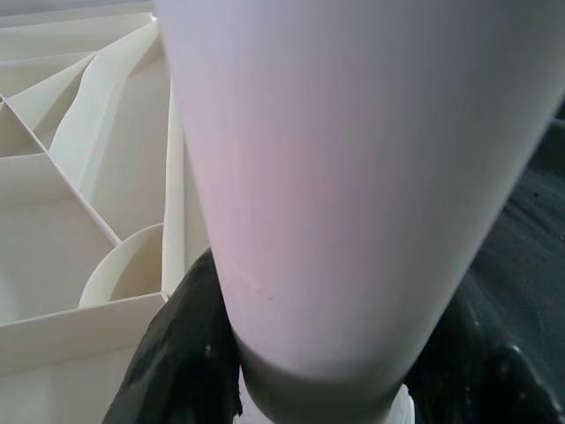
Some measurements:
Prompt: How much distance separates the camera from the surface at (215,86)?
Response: approx. 4.6 cm

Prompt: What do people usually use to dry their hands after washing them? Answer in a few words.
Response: a towel

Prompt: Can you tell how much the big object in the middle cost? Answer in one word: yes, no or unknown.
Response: unknown

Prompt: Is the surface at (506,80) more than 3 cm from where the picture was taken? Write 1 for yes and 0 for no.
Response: 1

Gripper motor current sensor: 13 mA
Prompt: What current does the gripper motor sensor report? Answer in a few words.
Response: 13 mA

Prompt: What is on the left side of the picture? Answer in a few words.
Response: a white tray with compartments

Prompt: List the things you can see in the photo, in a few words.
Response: white tapered object, divided tray, black gripper, dark fabric

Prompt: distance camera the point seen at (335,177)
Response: approx. 4.8 cm

